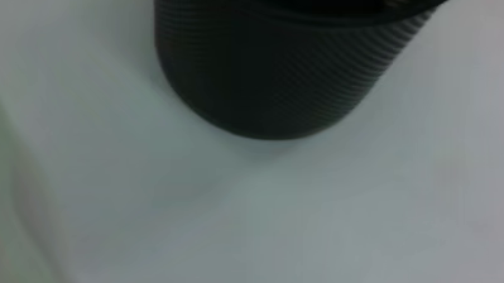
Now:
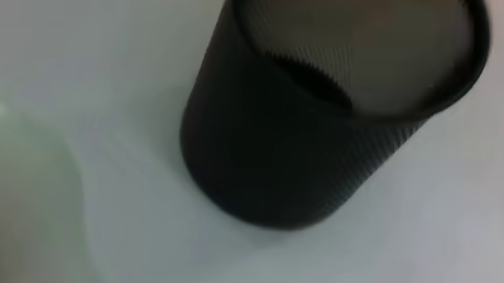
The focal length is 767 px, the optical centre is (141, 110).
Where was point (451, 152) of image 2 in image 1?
out of view
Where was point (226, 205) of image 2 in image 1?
[216, 120]
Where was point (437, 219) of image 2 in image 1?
[487, 104]
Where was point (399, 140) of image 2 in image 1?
[403, 35]
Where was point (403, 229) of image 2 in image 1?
[443, 122]
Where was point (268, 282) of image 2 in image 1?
[274, 206]
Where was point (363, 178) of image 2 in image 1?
[374, 76]
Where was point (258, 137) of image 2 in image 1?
[220, 48]
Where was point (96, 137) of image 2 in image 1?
[57, 54]
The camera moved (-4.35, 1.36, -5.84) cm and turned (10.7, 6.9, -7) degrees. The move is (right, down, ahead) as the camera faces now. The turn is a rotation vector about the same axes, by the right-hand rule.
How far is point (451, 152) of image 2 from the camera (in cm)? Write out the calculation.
In image 1: out of view, so can't triangulate
Depth by eye ≈ 34.0 cm
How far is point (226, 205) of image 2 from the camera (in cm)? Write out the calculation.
In image 1: (216, 120)
Lens distortion: small
Corrected for the turn = (216, 120) rotated by (-10.7, -6.9, 7) degrees = (113, 268)
Parallax in x = 113 - 226 = -113 px
Pixels from centre = 113 - 141 = -28 px
Depth = (focal length · move right - pixels from centre · move ahead) / parallax = (767 · (-4.35) - (-28) · (-5.84)) / (-113) = (-3336.45 - 163.52) / (-113) = -3499.97 / (-113) = 31.0 cm
